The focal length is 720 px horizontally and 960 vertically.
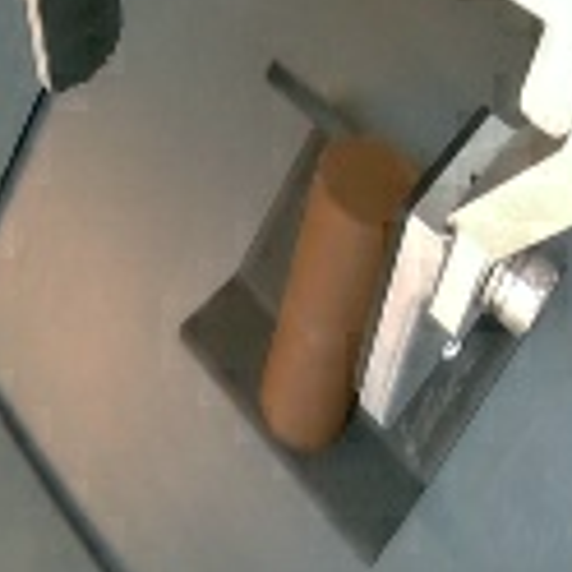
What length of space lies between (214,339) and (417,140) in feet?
0.380

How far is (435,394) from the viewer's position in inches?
13.03

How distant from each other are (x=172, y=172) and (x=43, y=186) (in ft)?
0.292

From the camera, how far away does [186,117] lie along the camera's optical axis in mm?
385

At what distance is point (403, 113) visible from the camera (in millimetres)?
346

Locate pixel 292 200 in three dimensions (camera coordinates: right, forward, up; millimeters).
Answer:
(2, 356, 31)

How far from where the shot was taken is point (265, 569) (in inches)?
14.39

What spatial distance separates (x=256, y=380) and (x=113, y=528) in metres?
0.125

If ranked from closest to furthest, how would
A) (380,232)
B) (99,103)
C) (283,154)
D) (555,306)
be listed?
(380,232), (555,306), (283,154), (99,103)

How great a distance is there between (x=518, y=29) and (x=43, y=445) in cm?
30.2

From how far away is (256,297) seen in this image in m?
0.361

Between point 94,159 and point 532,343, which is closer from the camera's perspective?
point 532,343

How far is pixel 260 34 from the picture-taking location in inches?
14.62

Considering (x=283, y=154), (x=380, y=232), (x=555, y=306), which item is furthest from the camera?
(x=283, y=154)

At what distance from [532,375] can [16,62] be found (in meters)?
0.300

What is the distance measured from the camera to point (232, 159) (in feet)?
1.230

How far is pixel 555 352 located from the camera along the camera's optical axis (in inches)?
12.68

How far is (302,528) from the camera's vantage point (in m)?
0.359

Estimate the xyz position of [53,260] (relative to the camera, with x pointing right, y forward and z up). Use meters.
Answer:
(-0.138, 0.415, 0.012)

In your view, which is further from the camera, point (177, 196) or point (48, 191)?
point (48, 191)

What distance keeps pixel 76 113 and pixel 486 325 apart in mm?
241

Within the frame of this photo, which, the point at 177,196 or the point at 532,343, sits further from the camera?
the point at 177,196

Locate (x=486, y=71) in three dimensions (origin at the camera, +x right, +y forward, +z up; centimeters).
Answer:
(8.7, 33.4, 7.0)
